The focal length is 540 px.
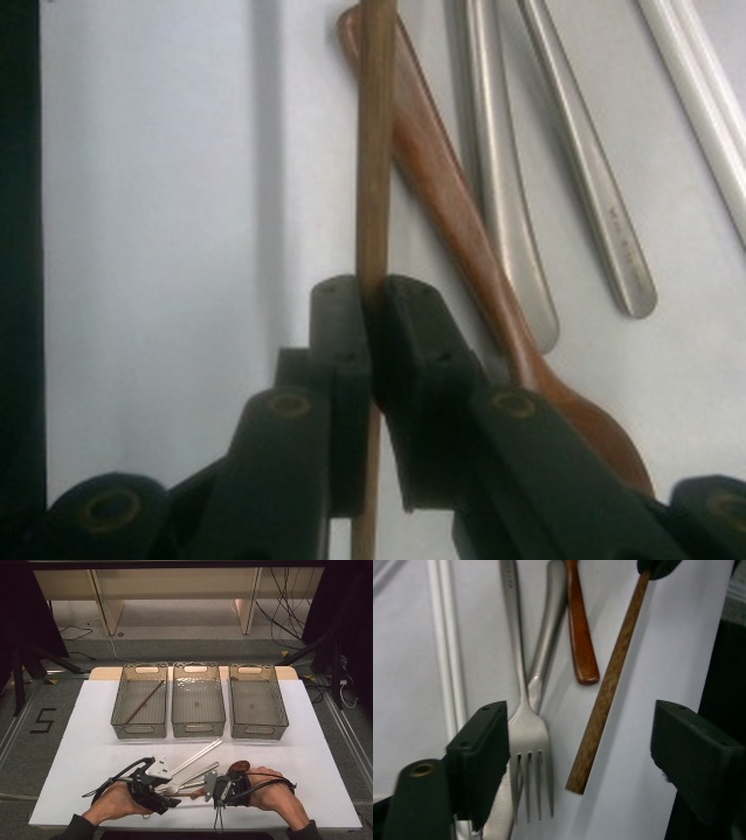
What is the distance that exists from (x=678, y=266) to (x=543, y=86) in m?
0.075

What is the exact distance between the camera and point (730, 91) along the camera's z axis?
0.175 metres

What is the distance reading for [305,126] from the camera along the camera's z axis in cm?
13.6

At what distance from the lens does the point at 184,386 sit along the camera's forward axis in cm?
13.3

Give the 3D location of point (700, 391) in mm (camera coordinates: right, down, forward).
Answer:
(109, 38, 189)

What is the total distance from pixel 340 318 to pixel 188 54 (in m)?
0.083

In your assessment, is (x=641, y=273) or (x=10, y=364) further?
(x=641, y=273)

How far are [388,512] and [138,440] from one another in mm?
74

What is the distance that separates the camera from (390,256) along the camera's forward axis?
0.148 meters

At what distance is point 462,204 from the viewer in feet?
0.471

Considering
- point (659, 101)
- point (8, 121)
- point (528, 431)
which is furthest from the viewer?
point (659, 101)

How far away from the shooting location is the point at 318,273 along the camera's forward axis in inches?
5.57

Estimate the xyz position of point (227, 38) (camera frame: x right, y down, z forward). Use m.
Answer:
(-0.036, -0.059, 0.128)

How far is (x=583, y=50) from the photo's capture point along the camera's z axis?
16.1 centimetres

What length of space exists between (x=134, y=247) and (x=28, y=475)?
95 millimetres

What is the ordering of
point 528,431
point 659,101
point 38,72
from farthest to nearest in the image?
point 659,101, point 38,72, point 528,431

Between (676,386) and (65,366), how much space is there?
7.31 inches

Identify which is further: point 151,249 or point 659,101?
point 659,101

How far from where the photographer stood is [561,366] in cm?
16.9

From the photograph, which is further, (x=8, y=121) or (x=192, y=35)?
(x=8, y=121)

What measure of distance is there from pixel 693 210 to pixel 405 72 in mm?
107

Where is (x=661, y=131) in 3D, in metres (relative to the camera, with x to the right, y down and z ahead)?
(0.088, -0.046, 0.172)

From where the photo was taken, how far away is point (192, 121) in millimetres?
127
